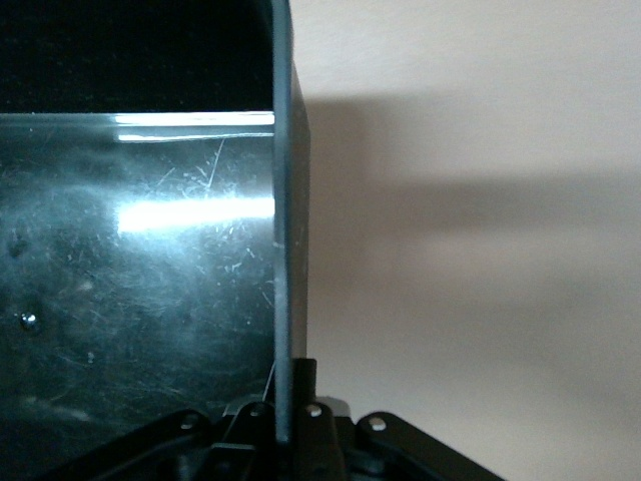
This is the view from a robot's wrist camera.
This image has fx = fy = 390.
- What distance is the thin wall @ (x=283, y=252) from the camera at? Reply in plain English.
- Estimated at 9.2 cm.
- What distance is the spot at (x=52, y=92) from the camera at? Reply in plain English.
- Estimated at 17.2 cm.
- What distance is the spot at (x=59, y=374) from the camera at? Reply in plain English.
- Estimated at 21.5 cm.
- What distance is the spot at (x=360, y=56) from the camera at? Reply in plain English.
- Estimated at 20.9 cm.
- What distance is the spot at (x=232, y=173) from the camera at? Reply in plain English.
- Estimated at 19.8 cm.
